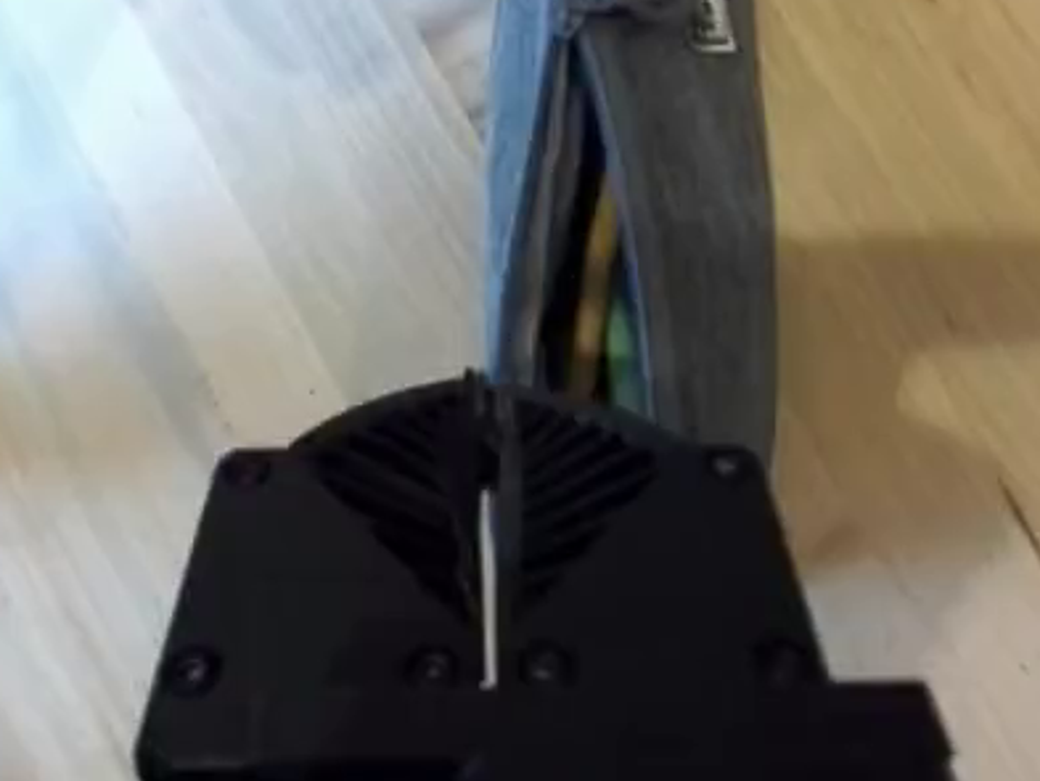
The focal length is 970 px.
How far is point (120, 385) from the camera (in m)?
0.38
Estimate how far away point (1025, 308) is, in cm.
30.7
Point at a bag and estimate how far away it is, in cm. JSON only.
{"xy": [684, 168], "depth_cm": 25.1}
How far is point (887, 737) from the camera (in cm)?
9.6
